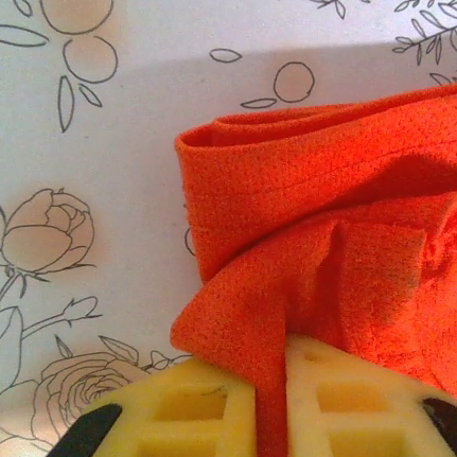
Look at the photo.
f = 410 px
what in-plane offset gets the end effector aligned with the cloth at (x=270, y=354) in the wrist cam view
0.0 cm left, 1.7 cm up
